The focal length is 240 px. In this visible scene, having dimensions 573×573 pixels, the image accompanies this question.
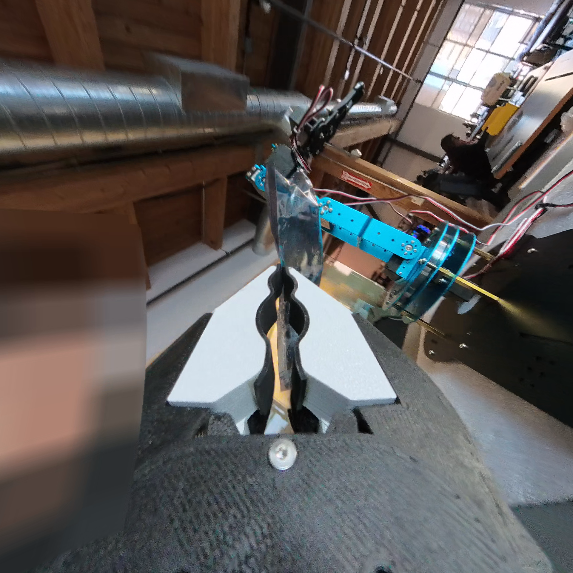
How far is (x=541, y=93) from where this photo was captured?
191.1 centimetres

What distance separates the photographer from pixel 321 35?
3.281 meters

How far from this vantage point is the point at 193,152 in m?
2.150

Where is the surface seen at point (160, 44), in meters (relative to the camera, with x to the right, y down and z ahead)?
(-0.998, -1.915, 1.903)

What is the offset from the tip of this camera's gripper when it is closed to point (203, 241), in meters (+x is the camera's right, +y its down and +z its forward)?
(-1.227, -0.646, 3.401)

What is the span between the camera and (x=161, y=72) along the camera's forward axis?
1547 mm

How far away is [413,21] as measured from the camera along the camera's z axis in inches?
190.28

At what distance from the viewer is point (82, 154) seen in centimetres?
152.4

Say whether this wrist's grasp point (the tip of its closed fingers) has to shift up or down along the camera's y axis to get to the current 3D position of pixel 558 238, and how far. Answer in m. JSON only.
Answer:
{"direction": "up", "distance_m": 0.025}

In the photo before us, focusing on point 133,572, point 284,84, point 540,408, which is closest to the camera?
point 133,572

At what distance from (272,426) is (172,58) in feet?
9.522

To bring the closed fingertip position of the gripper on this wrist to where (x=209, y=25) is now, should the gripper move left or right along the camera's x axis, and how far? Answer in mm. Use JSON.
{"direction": "left", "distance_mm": 648}

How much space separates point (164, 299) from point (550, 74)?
408.5cm

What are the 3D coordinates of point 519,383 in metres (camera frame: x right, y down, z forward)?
(0.143, 0.059, 0.147)

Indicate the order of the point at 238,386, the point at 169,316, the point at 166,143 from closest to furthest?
the point at 238,386, the point at 166,143, the point at 169,316

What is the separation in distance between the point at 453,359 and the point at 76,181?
1993 millimetres

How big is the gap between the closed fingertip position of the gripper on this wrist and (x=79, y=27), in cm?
211.4

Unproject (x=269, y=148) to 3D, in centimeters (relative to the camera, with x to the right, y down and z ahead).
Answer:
(-20.0, -157.6, 275.0)

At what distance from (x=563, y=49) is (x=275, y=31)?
457.8 cm

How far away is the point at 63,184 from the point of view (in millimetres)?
1395

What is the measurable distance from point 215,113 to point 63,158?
3.453 feet

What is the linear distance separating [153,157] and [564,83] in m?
2.835

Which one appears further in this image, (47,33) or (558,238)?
(47,33)

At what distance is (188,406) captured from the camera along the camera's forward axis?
2.49 inches

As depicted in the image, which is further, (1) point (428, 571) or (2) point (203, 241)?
(2) point (203, 241)

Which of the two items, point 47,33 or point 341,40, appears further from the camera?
point 341,40

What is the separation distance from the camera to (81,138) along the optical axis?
1247 millimetres
